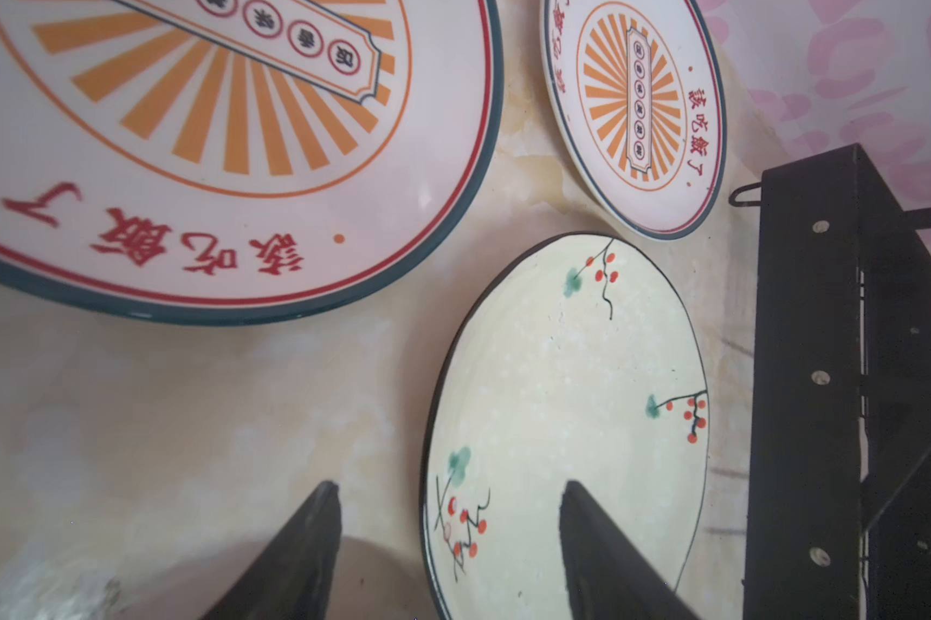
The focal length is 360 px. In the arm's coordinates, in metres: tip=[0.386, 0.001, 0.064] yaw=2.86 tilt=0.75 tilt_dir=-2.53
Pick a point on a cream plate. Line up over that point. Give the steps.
Cream plate: at (571, 391)
Going straight down, the gripper lands at: (370, 446)
Offset right in the image ≈ 0.105 m
Offset up in the image ≈ 0.013 m
Image right, in the arm's axes = (cos(yaw), sin(yaw)) = (cos(2.86), sin(2.86)) = (-0.961, 0.278)
Image up, in the arm's axes = (-sin(yaw), cos(yaw)) = (-0.278, -0.961)
Move = offset right × image right + offset up × image up = 0.105 × (-0.961, 0.278) + 0.013 × (-0.278, -0.961) = (-0.105, 0.017) m
New position = tip + move = (0.386, 0.001) + (-0.105, 0.017) = (0.281, 0.018) m
Length of the move = √((-0.105)² + 0.017²) = 0.106 m
Already lined up (within 0.02 m)? 0.106 ≥ 0.02, so no
